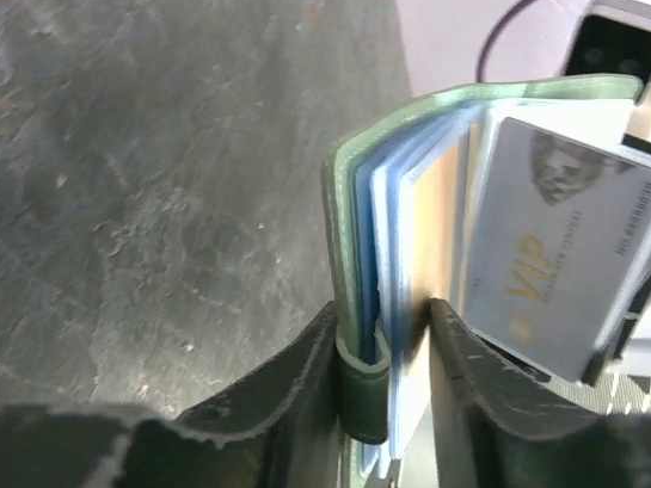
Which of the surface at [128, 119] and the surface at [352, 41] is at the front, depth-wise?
the surface at [128, 119]
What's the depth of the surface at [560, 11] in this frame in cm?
roughly 53.2 cm
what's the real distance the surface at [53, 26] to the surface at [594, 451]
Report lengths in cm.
roughly 15.7 cm
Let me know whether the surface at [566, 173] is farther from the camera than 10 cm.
yes
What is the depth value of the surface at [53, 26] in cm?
roughly 14.2 cm
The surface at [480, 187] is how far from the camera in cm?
roughly 16.2 cm
